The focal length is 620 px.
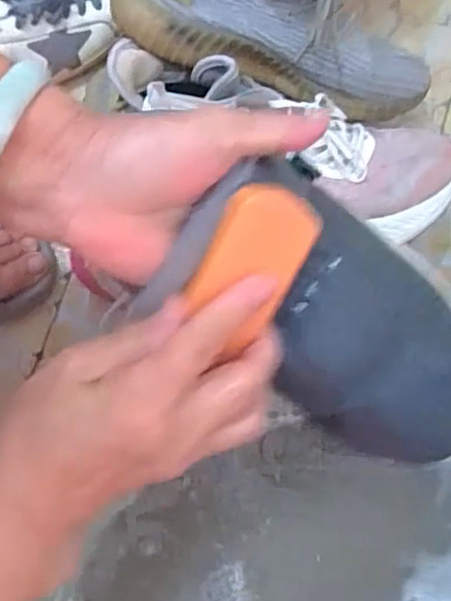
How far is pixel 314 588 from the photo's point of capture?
46.7 cm

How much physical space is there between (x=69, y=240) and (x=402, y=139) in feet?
1.101

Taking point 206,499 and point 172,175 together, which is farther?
point 206,499

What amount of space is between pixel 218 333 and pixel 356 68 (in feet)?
1.171

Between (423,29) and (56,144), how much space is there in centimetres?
51.3

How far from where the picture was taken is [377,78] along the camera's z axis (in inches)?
21.33

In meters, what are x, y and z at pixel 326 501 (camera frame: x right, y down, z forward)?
(0.074, 0.148, 0.474)

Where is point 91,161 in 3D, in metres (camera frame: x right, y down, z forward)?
(-0.058, -0.060, 0.258)

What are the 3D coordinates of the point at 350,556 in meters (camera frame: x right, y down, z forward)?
(0.090, 0.188, 0.472)

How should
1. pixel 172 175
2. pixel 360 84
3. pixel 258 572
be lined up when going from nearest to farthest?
pixel 172 175 < pixel 258 572 < pixel 360 84

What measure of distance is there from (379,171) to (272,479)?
10.12 inches

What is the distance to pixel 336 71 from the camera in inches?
20.86

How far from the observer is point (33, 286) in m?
0.555

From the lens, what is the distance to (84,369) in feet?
0.898

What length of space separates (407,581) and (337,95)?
396 millimetres

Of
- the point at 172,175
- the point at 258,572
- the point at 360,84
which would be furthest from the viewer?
the point at 360,84

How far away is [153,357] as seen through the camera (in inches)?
10.74

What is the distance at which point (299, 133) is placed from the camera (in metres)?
0.281

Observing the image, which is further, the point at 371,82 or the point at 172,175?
the point at 371,82

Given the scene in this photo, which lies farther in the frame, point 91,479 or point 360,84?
point 360,84

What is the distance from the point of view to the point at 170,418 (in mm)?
262

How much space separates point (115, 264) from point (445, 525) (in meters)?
0.342

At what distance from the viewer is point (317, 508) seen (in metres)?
0.474
